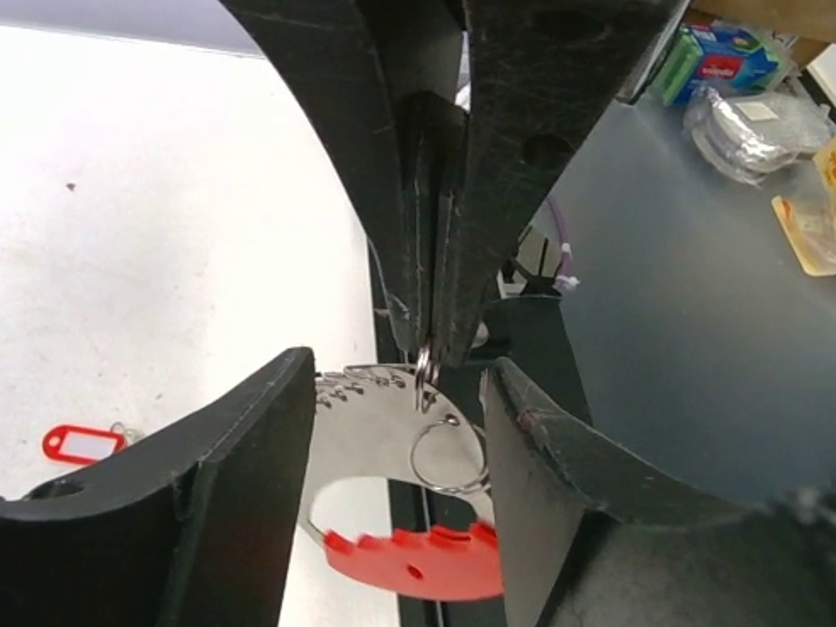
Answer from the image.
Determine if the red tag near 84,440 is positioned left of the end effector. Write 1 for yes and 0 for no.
1
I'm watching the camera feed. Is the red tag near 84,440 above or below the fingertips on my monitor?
Below.
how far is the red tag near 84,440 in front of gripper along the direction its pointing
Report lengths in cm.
Approximately 10.0 cm.
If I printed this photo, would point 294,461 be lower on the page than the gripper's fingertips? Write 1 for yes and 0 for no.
1.
